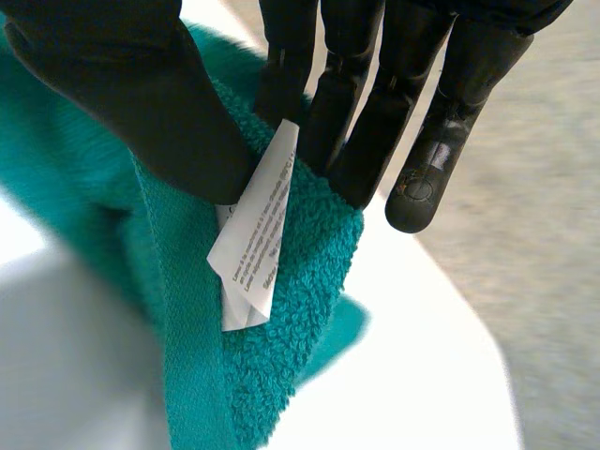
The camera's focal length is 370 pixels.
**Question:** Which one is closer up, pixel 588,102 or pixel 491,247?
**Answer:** pixel 588,102

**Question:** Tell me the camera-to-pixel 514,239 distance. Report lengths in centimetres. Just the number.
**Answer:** 62.2

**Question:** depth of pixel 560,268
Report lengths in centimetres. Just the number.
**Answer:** 60.6

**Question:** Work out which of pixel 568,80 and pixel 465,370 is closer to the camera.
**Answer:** pixel 465,370

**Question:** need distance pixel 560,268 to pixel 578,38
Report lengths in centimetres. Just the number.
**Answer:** 35.2

